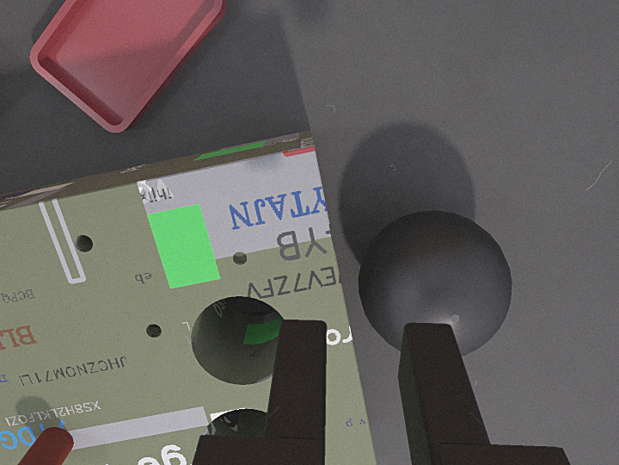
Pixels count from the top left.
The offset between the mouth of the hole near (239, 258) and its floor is 3mm.
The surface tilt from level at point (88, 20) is 0°.
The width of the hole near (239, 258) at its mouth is 5mm.
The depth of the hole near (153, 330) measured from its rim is 8mm.
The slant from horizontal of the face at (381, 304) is 51°.
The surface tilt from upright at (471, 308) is 80°.
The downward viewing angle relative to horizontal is 73°.
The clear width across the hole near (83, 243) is 7mm.
